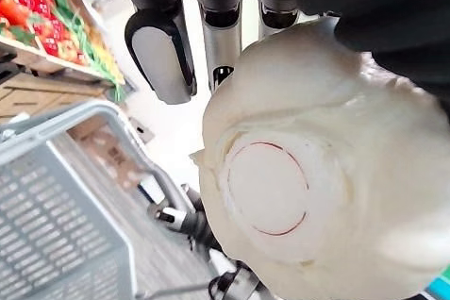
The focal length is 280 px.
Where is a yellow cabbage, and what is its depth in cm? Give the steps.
Location: (325, 193)
Edges: (214, 93), (449, 266)
Size in pixels = √((449 − 214)² + (266 − 93)²) = 292 px
True size ≈ 9.0 cm
Depth = focal length × true size / size in pixels = 280 × 9.0 / 292 = 8.6 cm
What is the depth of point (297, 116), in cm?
8.4
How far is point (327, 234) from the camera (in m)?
0.088
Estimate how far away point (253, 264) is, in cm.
11.0
